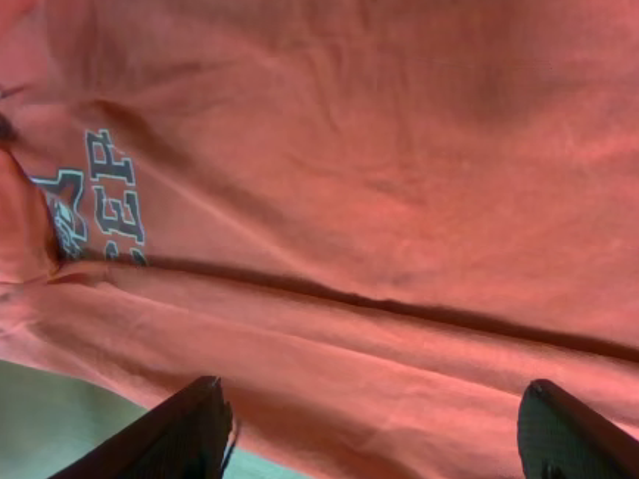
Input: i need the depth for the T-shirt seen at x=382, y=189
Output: roughly 205 mm
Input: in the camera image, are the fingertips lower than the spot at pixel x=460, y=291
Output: yes
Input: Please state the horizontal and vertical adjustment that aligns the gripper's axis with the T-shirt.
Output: 3 mm to the right, 1 mm up
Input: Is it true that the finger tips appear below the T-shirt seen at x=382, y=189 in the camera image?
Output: yes
